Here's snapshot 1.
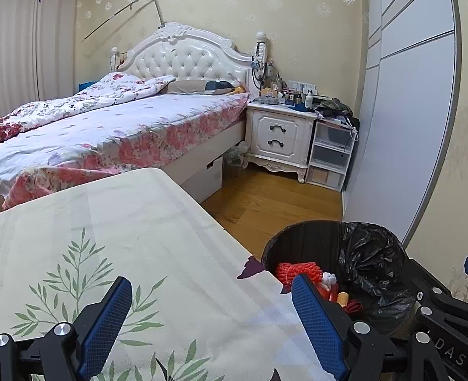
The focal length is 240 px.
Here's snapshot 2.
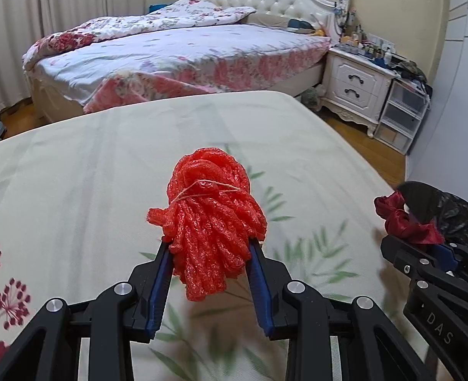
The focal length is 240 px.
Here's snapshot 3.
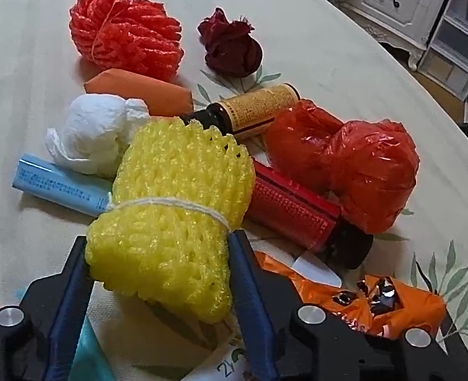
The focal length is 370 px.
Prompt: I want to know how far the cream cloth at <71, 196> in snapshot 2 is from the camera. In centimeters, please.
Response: approx. 18.3 cm

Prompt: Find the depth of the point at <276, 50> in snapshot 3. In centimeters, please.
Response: approx. 27.1 cm

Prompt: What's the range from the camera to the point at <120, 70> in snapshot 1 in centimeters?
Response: approx. 237.8 cm

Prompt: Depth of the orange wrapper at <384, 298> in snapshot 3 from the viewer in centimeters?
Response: approx. 11.6 cm

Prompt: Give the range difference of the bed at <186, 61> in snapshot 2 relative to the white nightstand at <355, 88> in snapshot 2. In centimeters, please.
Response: approx. -87.7 cm

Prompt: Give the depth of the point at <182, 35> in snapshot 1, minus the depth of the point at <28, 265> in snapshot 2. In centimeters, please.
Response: 185.3 cm

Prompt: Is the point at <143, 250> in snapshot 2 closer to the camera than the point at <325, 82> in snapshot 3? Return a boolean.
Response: true

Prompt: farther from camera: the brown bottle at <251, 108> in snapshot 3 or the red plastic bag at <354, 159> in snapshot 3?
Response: the brown bottle

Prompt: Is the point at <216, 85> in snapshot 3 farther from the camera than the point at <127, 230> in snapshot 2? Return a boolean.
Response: true

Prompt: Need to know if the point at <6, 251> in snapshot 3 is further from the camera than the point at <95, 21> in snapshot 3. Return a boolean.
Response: false

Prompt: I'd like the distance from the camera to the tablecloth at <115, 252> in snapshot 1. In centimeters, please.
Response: approx. 23.9 cm

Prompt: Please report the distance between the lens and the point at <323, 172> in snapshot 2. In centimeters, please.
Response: approx. 23.6 cm

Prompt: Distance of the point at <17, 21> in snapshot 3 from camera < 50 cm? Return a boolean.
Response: true

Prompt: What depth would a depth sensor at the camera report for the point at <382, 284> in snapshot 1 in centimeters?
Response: approx. 35.3 cm

